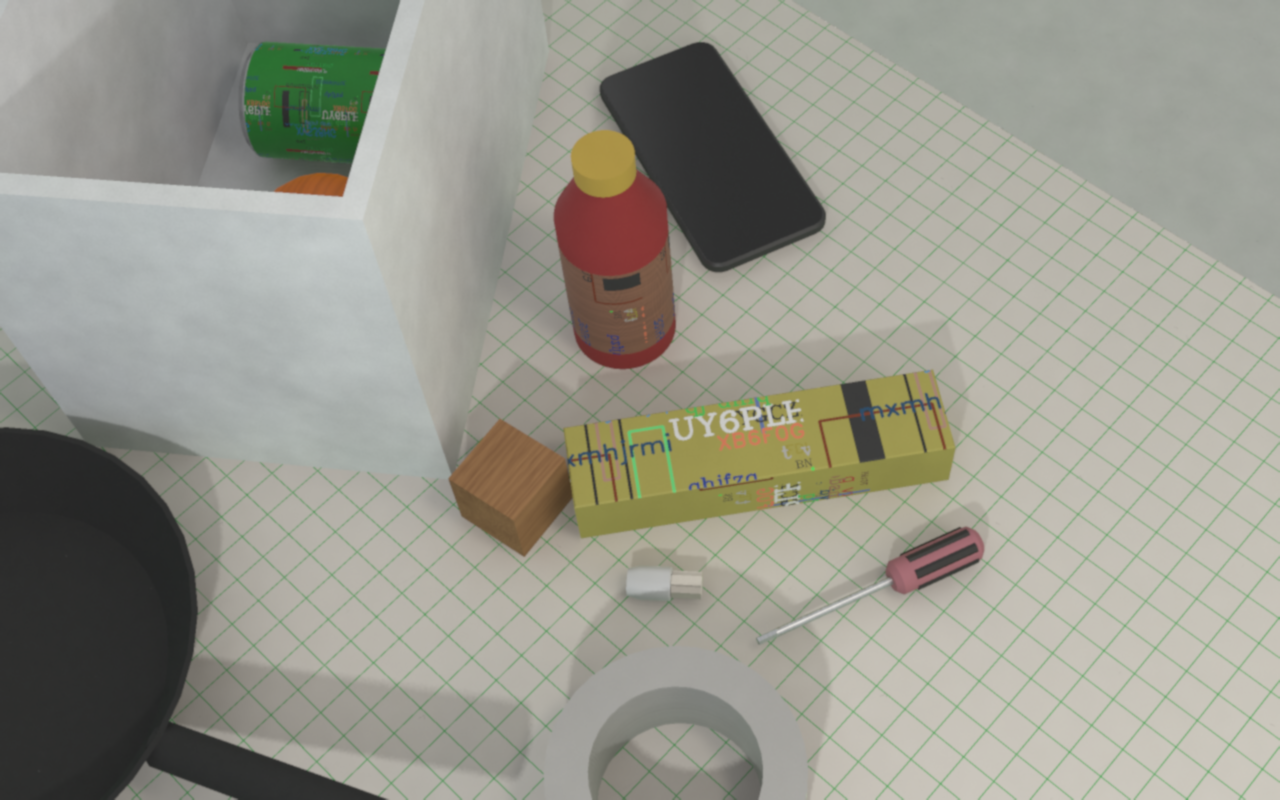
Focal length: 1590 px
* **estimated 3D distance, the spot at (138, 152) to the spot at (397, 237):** 24 centimeters
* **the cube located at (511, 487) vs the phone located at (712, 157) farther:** The phone
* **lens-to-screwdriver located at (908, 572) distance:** 76 centimeters
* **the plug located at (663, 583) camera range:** 77 centimeters
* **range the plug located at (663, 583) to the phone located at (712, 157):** 27 centimeters
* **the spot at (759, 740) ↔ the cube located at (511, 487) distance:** 18 centimeters
